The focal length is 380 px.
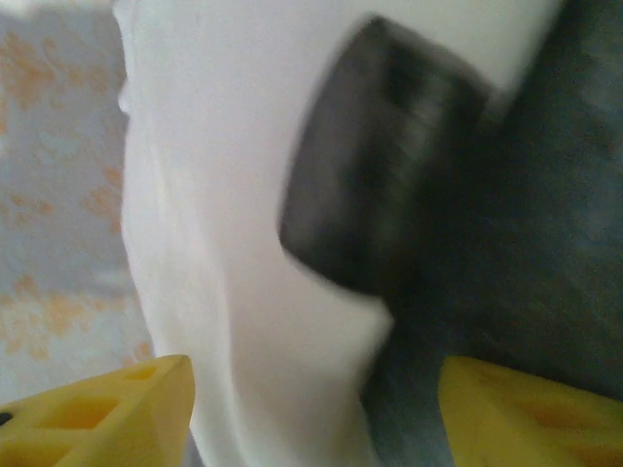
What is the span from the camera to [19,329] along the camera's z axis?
9.06 inches

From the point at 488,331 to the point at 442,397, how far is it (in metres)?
0.02

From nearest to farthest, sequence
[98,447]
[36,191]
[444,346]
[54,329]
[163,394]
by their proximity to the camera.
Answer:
[98,447], [163,394], [444,346], [36,191], [54,329]

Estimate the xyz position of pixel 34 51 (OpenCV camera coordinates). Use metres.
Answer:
(-0.139, -0.089, 0.187)

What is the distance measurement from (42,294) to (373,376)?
213 millimetres

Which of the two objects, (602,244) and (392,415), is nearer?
(602,244)

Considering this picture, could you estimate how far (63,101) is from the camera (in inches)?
7.92

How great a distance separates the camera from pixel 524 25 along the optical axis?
7.5cm

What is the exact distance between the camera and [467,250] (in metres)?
0.09

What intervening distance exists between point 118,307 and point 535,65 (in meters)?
0.27

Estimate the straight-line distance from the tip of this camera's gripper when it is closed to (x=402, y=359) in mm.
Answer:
35

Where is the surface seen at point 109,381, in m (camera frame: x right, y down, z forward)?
(-0.042, 0.031, 0.076)

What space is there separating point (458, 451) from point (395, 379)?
37 mm

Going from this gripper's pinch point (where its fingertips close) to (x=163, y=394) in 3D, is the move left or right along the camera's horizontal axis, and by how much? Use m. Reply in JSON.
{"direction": "left", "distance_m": 0.031}

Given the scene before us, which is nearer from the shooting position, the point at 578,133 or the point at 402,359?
the point at 578,133

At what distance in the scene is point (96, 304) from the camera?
0.25 metres

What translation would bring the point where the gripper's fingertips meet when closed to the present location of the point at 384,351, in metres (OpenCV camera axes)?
(0.022, 0.004, 0.028)

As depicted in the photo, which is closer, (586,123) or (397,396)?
(586,123)

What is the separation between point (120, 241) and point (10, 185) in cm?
6.5

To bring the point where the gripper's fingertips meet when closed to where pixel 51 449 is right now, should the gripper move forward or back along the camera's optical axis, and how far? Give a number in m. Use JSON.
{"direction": "back", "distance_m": 0.035}

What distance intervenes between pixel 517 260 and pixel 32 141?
9.18 inches

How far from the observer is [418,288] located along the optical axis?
10.7 cm

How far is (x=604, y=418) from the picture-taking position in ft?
0.21

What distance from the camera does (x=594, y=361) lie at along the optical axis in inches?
2.90

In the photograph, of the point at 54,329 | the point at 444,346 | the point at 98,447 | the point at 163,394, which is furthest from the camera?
the point at 54,329

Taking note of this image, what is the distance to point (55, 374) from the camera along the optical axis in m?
0.25

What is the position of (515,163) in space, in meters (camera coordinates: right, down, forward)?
(0.043, -0.014, 0.081)
